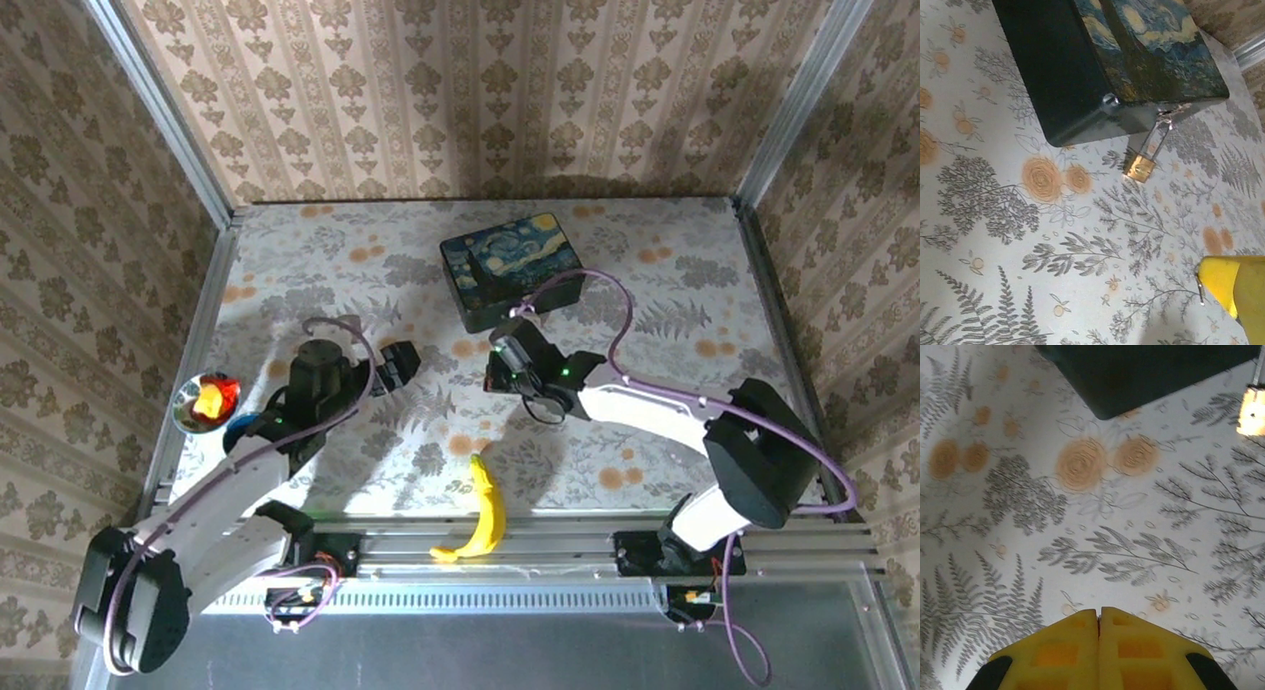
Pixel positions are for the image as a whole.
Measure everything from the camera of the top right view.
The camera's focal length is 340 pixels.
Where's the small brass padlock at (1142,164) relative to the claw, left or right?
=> Looks like right.
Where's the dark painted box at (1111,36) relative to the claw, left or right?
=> Looks like right.
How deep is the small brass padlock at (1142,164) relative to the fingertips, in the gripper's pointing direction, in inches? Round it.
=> About 10 inches along the axis.
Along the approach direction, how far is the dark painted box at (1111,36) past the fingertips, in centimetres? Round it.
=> Still 23 centimetres.
